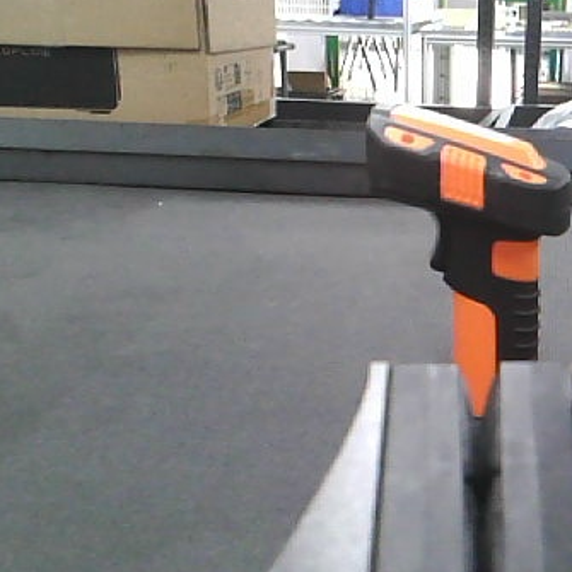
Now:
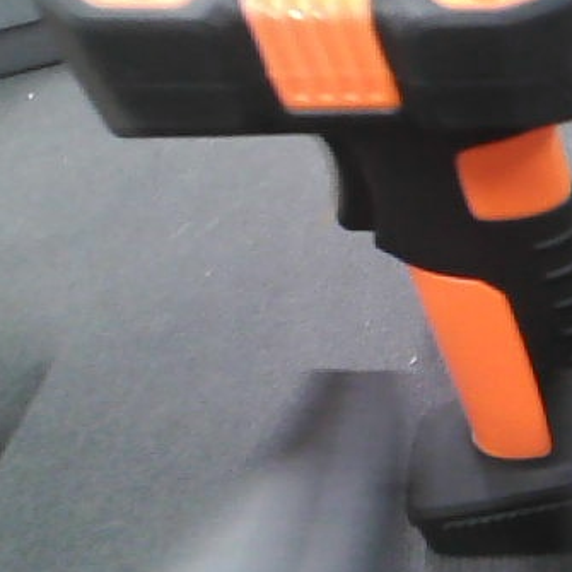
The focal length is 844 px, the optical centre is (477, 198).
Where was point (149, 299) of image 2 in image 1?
[248, 333]
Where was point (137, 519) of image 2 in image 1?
[238, 426]
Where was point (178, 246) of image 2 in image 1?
[269, 311]
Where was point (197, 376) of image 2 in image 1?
[278, 374]
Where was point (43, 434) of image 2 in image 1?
[177, 380]
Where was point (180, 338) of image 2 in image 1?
[268, 355]
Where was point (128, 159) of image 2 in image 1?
[236, 258]
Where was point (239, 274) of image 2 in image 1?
[310, 333]
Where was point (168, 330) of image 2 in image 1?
[260, 350]
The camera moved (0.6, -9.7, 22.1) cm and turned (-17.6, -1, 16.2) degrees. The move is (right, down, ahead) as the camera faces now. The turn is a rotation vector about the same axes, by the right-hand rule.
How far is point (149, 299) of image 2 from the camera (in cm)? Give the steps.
In image 1: (248, 333)
Lens distortion: small
With the camera's turn undone = (248, 333) rotated by (17.6, 1, -16.2) degrees = (276, 131)
Disparity in y = 131 - 299 = -168 px
Pixels from centre = 131 - 198 = -67 px
Depth = (focal length * move down - pixels from centre * move ahead) / disparity = (844 * (-9.7) - (-67) * 22.1) / (-168) = (-8186.8 - (-1480.7)) / (-168) = -6706.1 / (-168) = 39.9 cm
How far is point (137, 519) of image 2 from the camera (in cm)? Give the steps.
In image 1: (238, 426)
Lens distortion: small
With the camera's turn undone = (238, 426) rotated by (17.6, 1, -16.2) degrees = (298, 217)
Disparity in y = 217 - 519 = -302 px
Pixels from centre = 217 - 198 = 19 px
Depth = (focal length * move down - pixels from centre * move ahead) / disparity = (844 * (-9.7) - 19 * 22.1) / (-302) = (-8186.8 - 419.9) / (-302) = -8606.7 / (-302) = 28.5 cm
